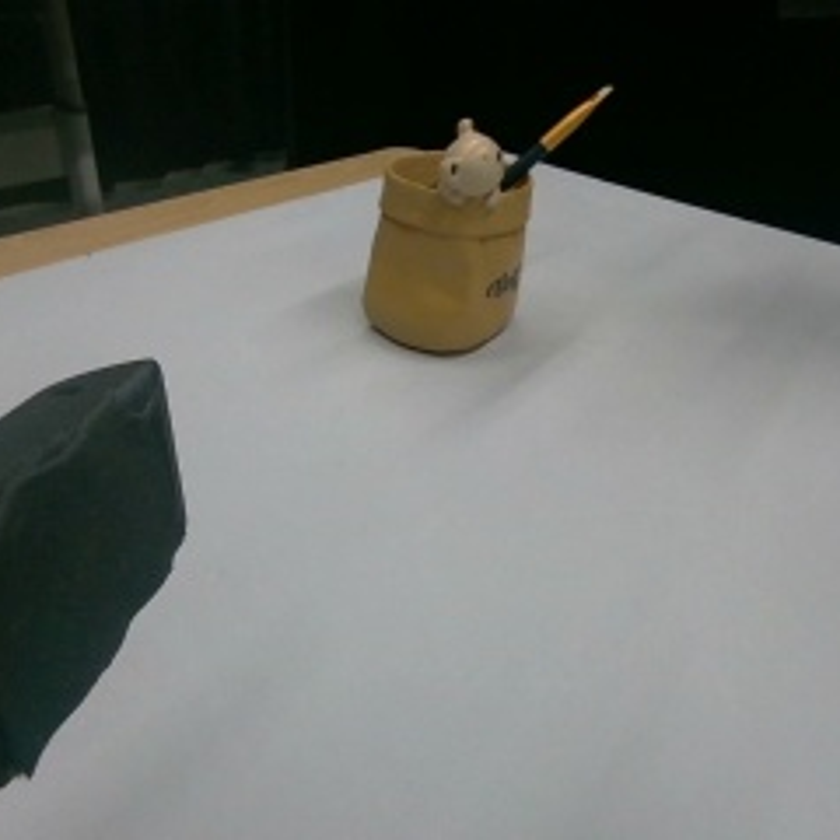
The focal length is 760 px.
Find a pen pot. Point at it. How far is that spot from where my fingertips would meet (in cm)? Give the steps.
Where the fingertips would meet: at (562, 463), depth ~ 11.2 cm
Pen pot: at (449, 246), depth ~ 34.3 cm
Forward = object depth - fingertip depth = 34.3 - 11.2 = 23.1 cm
Right of the fingertips ~ -2.9 cm
Down from the fingertips ~ -8.4 cm
Distance = sqrt(forward**2 + right**2 + down**2) = sqrt(23.1**2 + (-2.9)**2 + (-8.4)**2) = 24.8 cm
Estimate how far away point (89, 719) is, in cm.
19.2
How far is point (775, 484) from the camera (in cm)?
31.3
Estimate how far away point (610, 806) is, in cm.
18.7
